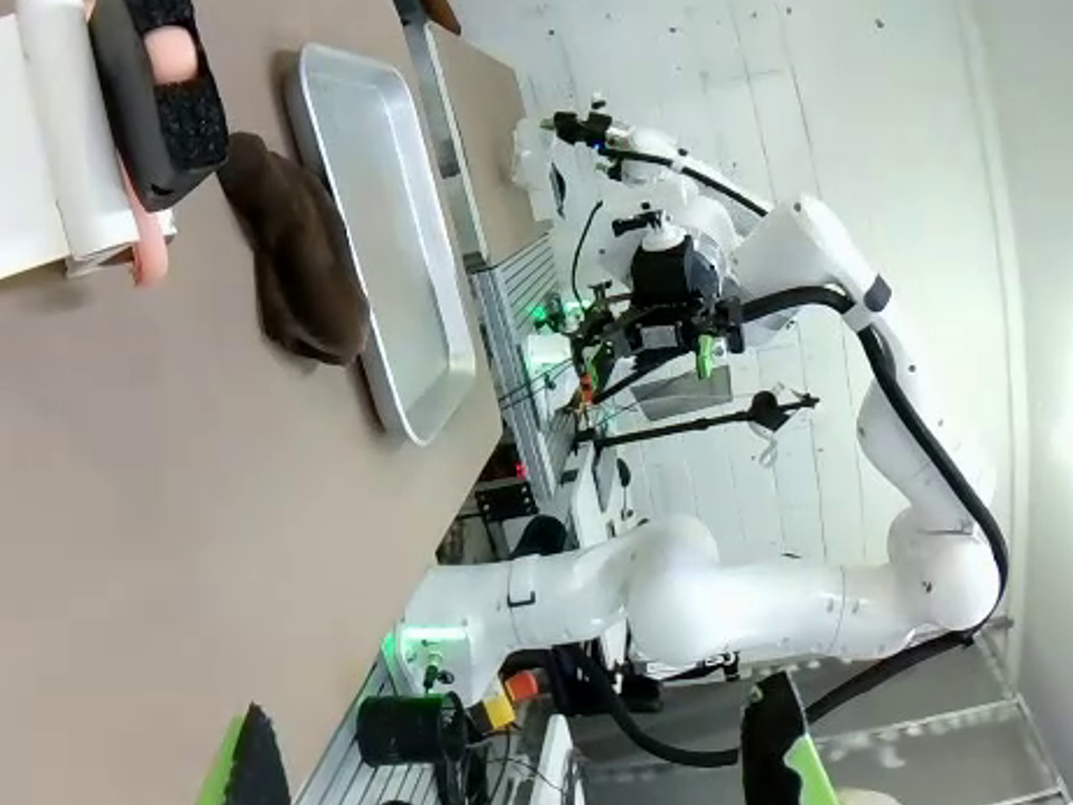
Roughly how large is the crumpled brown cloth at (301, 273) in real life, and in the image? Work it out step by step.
Physical size ≈ 17.1 cm
Edges: (262, 137), (327, 363)
Apparent size = √((327 - 262)² + (363 - 137)²) = 235 px
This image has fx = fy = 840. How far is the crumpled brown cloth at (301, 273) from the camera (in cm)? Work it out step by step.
Distance from the camera = focal length × physical size / apparent size = 840 × 17.1 / 235 = 61.1 cm
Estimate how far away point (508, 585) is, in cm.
102.5
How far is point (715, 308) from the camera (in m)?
0.767
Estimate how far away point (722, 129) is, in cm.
337.7
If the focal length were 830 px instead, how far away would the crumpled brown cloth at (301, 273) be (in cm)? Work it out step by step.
Distance from the camera = focal length × physical size / apparent size = 830 × 17.1 / 235 = 60.4 cm
